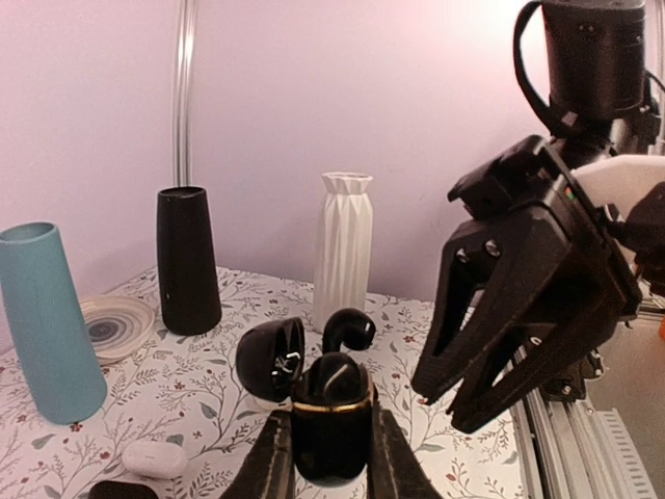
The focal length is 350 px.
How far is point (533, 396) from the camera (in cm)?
38.9
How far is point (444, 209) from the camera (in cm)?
65.5
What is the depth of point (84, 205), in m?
0.525
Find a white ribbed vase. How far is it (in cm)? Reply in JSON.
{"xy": [347, 213], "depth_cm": 47.3}
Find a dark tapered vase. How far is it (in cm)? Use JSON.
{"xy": [185, 250], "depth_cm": 46.4}
